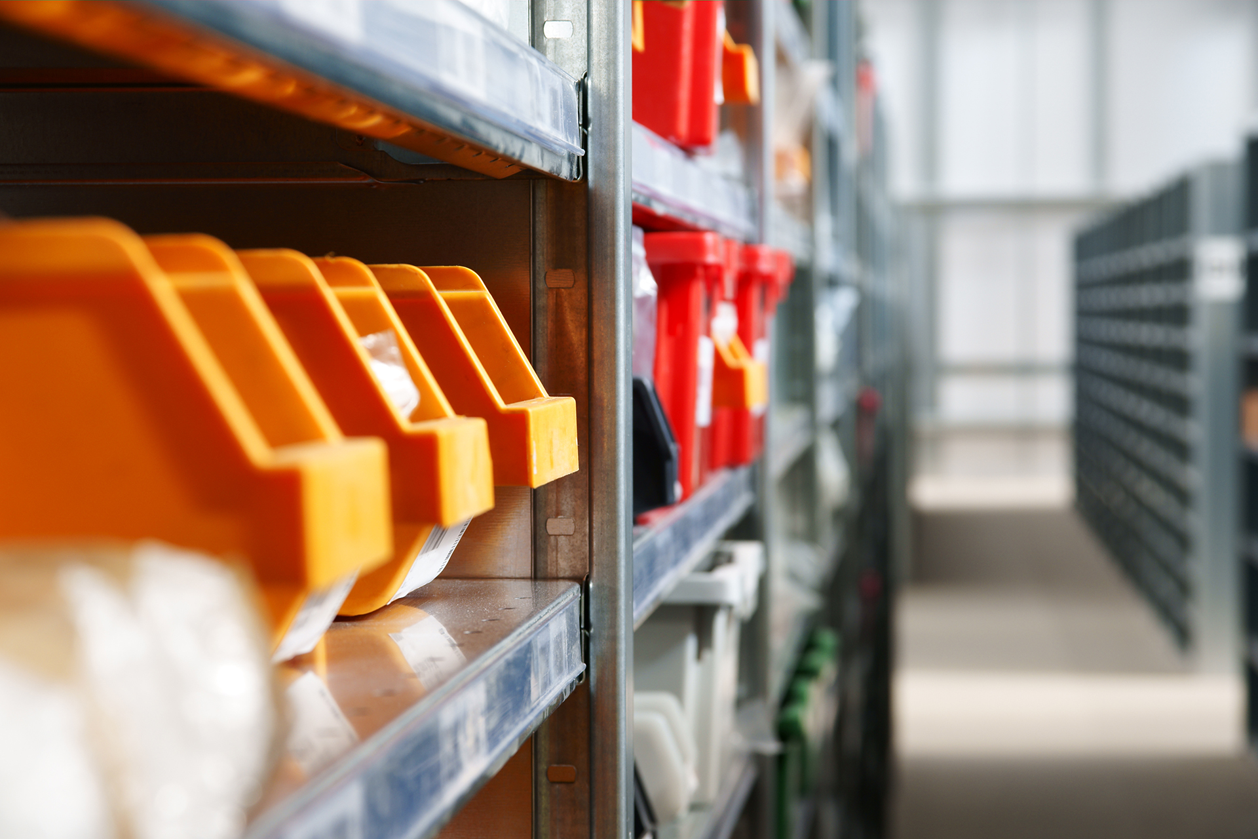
Depth of the red plastic storage bin seen at (x=686, y=339) from the viewer?
Answer: 7.1 ft
Identify the one closer to the camera: the orange plastic storage bin seen at (x=367, y=406) or the white plastic bin seen at (x=702, y=652).
Answer: the orange plastic storage bin
What depth does the camera see the spot at pixel (x=458, y=455) at?
Answer: 4.7 ft
